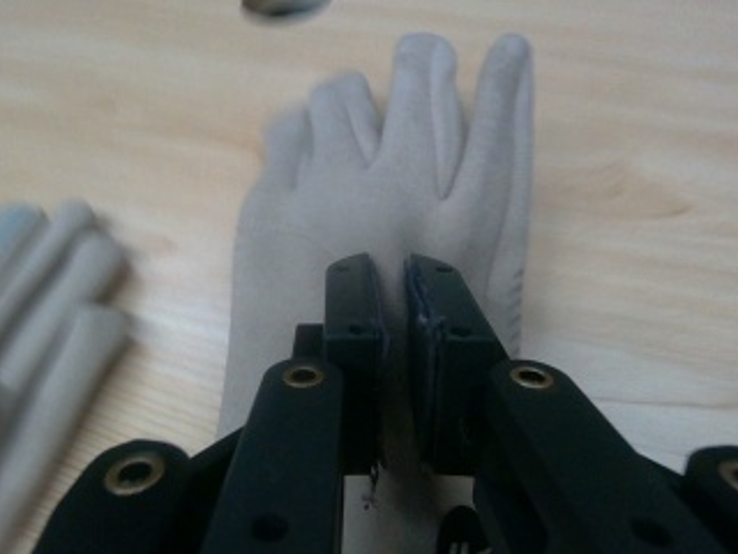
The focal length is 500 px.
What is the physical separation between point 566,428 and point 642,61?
21.7 centimetres

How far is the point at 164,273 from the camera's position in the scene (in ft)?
0.554

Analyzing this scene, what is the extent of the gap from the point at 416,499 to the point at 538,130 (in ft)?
0.528

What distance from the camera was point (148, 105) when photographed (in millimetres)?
221

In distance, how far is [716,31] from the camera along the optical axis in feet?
0.757

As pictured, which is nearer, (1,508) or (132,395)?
(1,508)

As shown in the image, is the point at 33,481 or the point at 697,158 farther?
the point at 697,158

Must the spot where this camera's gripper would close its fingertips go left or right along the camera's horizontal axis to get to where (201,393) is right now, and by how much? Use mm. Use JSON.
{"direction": "left", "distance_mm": 51}

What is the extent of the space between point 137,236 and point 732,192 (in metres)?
0.210

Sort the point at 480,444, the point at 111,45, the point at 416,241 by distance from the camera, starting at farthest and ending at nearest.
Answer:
the point at 111,45 → the point at 416,241 → the point at 480,444

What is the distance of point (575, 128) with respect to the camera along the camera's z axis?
199mm

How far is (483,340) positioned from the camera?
0.228 ft

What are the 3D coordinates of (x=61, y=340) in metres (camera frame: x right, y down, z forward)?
(-0.088, 0.018, 0.138)

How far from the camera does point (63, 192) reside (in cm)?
19.2

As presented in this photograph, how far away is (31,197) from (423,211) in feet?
0.547

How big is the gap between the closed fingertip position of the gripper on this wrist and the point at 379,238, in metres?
0.015

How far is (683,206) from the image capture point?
17.6 centimetres

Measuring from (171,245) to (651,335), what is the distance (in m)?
0.157

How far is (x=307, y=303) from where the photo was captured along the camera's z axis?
0.109 m

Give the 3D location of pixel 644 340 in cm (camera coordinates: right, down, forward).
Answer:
(7.9, 1.8, 14.9)

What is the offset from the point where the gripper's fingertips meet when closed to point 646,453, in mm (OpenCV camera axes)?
(69, 39, 19)

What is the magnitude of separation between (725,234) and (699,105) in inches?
2.58

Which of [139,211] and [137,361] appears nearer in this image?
[137,361]

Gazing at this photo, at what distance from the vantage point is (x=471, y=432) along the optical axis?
73 mm

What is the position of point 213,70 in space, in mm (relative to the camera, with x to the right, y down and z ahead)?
(-74, -98, 232)

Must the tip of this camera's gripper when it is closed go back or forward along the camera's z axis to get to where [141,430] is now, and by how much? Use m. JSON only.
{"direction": "forward", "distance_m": 0.026}

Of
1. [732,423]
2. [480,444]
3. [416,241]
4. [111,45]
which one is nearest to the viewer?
[480,444]
